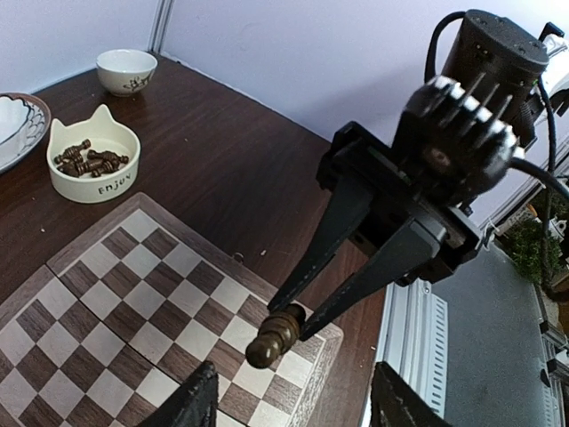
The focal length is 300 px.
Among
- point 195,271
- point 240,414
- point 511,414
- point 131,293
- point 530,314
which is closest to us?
point 240,414

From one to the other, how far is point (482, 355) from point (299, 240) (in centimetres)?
37.1

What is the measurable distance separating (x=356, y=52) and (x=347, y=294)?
1.928 ft

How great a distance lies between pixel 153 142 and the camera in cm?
41.8

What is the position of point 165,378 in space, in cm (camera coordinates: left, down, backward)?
(10.5, 12.9, -21.0)

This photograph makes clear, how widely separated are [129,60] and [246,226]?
421 mm

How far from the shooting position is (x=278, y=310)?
13.7 centimetres

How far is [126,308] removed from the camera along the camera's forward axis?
0.234m

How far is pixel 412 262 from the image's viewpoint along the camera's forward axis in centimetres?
13.2

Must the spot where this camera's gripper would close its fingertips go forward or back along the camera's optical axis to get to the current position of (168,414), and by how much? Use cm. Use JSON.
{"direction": "back", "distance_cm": 3.4}

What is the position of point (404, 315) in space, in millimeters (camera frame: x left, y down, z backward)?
(-162, 134, -400)

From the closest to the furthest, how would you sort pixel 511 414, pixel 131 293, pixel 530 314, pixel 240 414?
pixel 240 414 < pixel 131 293 < pixel 511 414 < pixel 530 314

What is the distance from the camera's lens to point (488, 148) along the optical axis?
0.212ft

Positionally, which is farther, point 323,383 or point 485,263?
point 485,263

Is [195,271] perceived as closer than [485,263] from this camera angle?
Yes

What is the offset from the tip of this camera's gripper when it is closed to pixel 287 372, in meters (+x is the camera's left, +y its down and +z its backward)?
(0.006, 0.088, -0.166)

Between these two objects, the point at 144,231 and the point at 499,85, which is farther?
the point at 144,231

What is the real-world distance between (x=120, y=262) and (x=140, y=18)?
0.650 meters

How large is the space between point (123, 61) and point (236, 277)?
1.586 feet

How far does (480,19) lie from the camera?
4.86 inches

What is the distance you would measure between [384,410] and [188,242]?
0.274 meters

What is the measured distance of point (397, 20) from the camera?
1.593 ft

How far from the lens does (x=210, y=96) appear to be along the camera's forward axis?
0.576m

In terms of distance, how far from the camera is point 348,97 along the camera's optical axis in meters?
0.623

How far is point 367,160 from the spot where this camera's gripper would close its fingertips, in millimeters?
107

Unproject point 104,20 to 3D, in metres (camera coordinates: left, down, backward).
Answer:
(0.406, -0.436, -0.457)

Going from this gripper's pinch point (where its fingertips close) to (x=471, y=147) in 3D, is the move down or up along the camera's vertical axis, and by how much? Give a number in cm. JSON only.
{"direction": "up", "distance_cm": 7.2}
